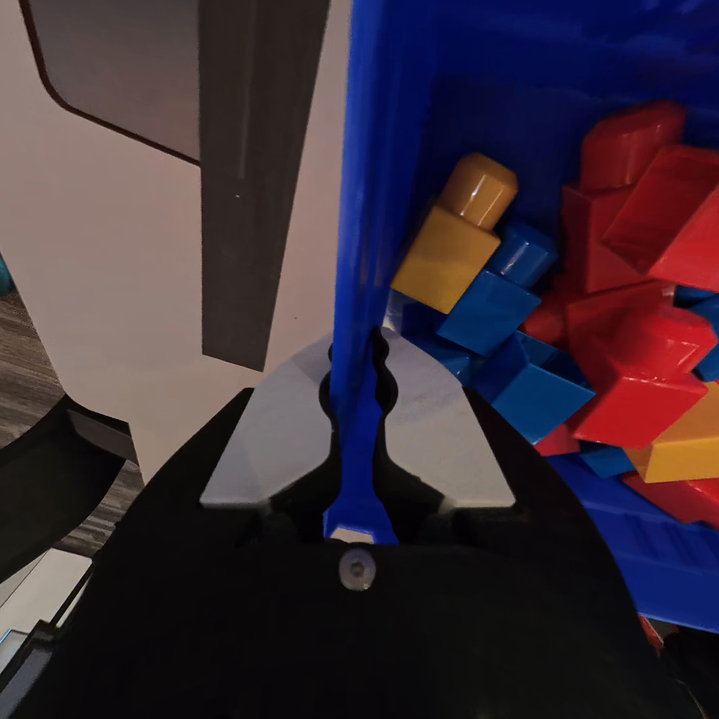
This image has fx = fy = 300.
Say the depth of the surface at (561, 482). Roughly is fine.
about 7 cm

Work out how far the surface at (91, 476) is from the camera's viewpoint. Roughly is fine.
about 77 cm

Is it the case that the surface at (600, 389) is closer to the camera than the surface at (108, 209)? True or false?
true

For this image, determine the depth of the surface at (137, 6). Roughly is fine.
about 12 cm

